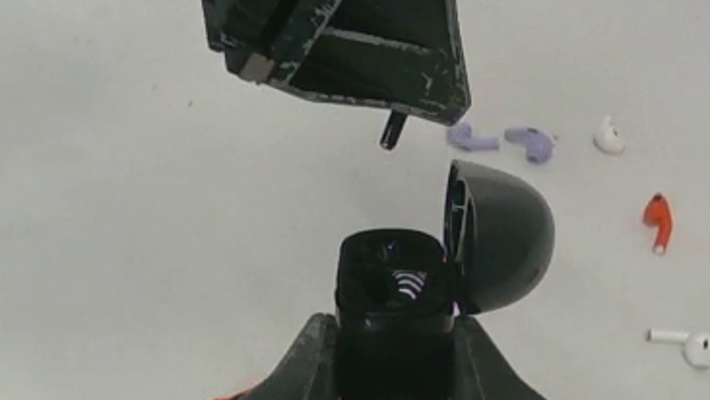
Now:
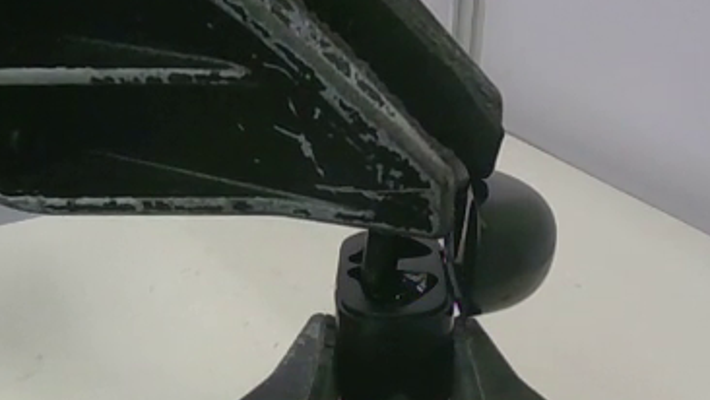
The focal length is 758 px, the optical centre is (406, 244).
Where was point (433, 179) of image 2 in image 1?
moved
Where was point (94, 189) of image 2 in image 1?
moved
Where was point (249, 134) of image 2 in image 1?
moved
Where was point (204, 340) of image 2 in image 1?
[111, 112]
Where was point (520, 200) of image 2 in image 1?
moved
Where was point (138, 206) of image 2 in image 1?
moved
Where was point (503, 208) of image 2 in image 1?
moved
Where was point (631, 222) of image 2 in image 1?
out of view
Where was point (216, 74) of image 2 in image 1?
out of view
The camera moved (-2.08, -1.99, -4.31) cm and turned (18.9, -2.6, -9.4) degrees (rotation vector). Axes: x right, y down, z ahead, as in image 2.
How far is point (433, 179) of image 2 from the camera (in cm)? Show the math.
Match in image 1: it moved, so can't triangulate
Depth ≈ 11.1 cm
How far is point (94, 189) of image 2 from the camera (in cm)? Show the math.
Match in image 1: it moved, so can't triangulate
Depth ≈ 12.3 cm
